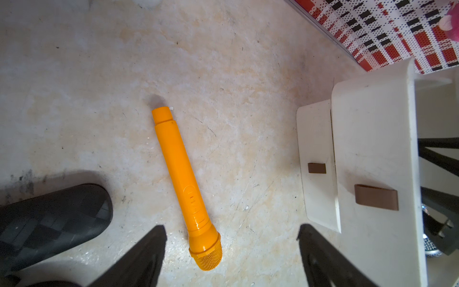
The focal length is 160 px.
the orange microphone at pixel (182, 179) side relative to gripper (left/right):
left
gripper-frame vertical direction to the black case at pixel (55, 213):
down
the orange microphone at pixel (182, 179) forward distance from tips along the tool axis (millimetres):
120
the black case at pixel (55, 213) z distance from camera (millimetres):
165
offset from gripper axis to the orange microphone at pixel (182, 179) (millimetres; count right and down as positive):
-71, 60
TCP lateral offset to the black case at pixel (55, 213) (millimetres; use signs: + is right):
-181
